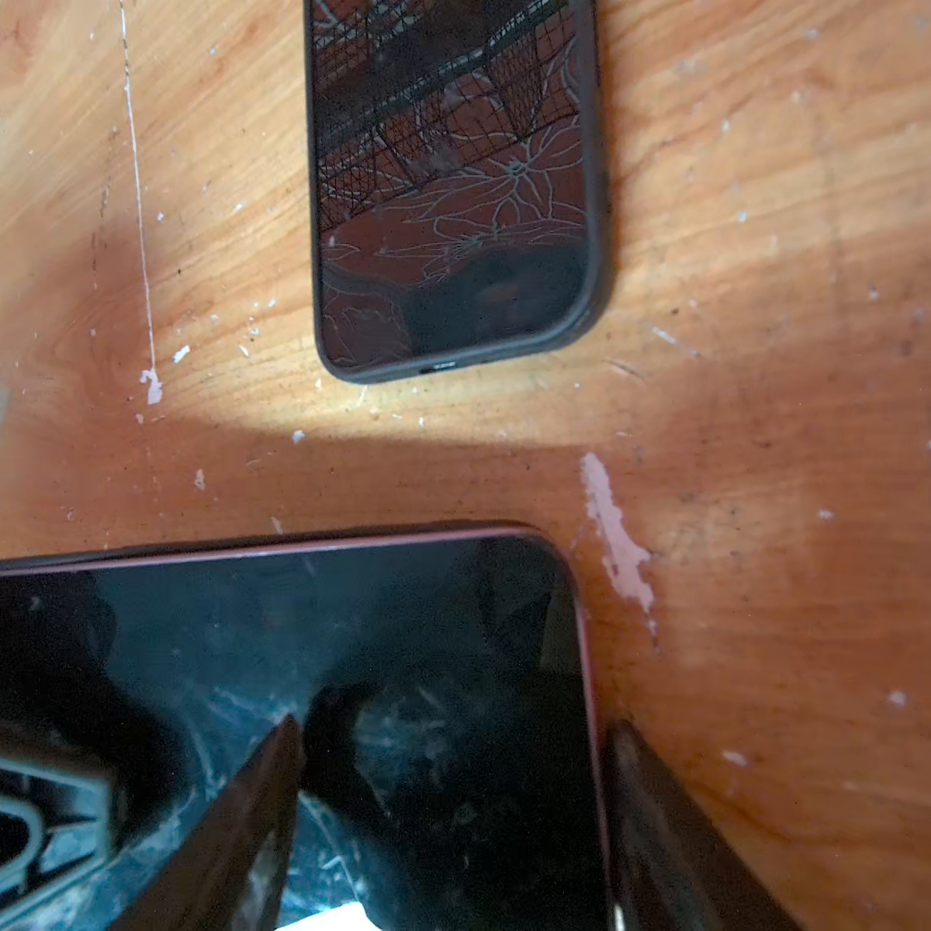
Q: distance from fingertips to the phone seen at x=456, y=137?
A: 4.4 in
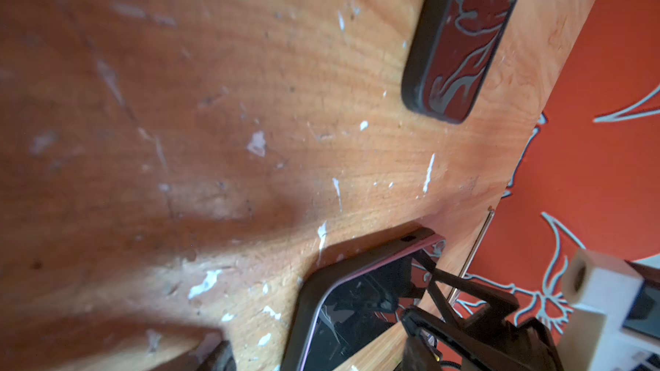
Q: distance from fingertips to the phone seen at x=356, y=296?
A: 1.8 in
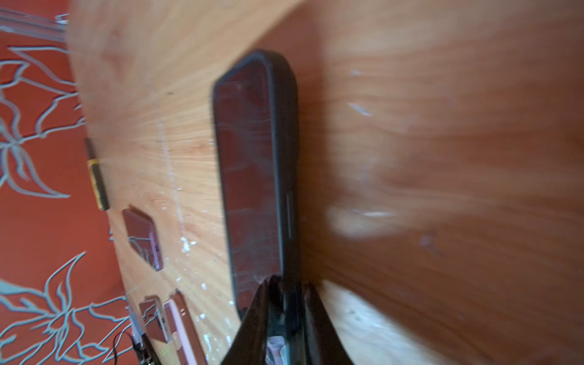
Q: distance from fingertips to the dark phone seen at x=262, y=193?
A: 1.7 in
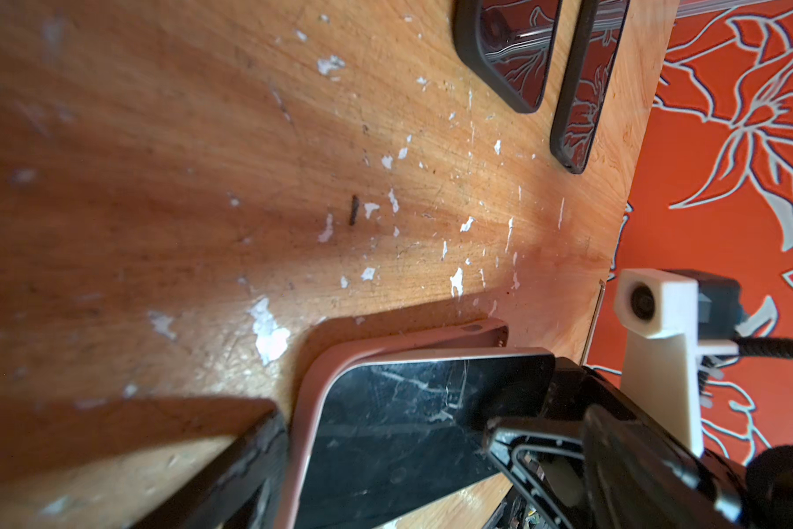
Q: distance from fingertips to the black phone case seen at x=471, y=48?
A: 5.1 in
